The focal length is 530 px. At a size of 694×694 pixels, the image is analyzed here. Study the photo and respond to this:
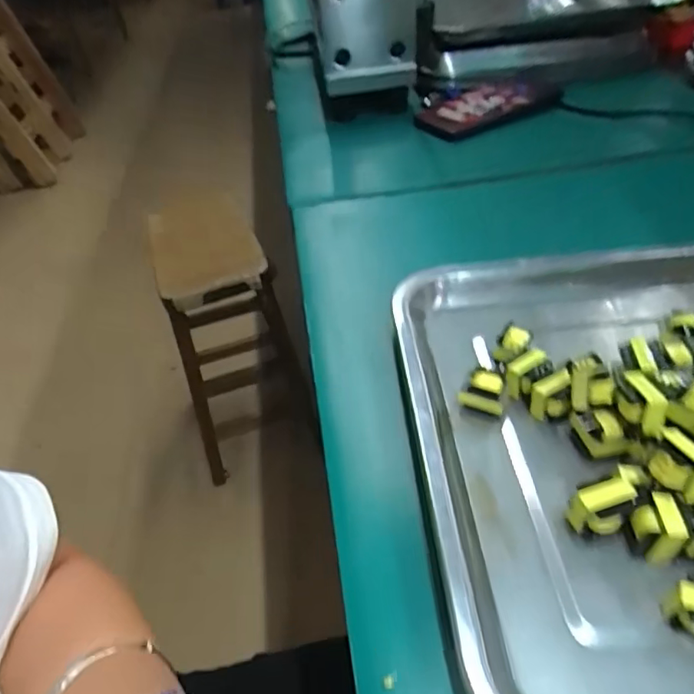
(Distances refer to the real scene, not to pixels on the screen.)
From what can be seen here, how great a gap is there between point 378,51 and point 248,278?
395 millimetres

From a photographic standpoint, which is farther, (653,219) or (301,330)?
(301,330)

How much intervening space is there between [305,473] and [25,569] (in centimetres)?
104.1

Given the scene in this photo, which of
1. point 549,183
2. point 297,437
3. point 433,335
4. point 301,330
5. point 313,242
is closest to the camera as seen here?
point 433,335

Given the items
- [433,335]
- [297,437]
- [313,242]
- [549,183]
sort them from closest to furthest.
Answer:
[433,335] < [313,242] < [549,183] < [297,437]

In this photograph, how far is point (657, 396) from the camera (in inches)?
9.85

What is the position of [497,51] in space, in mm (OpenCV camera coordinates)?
(176, -348, 678)

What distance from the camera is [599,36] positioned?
690 mm

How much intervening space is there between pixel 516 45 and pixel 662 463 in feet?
1.99

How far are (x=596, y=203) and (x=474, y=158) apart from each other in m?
0.12

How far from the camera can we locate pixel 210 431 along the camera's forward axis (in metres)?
1.18

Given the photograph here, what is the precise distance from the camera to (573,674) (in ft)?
0.66

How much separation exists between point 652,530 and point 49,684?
25.7cm

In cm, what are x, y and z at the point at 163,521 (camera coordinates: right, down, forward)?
(-46.3, 44.2, 128.8)

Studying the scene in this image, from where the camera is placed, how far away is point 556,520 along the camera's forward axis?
9.96 inches

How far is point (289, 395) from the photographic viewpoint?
1.23m

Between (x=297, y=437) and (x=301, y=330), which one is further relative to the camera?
(x=301, y=330)

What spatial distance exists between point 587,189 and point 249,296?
920 mm

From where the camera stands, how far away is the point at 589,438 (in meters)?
0.27

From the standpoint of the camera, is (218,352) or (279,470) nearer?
(279,470)

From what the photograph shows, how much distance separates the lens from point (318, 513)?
1275 millimetres

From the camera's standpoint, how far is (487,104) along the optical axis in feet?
2.02

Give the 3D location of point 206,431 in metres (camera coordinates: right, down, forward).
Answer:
(-0.318, 0.192, 1.176)
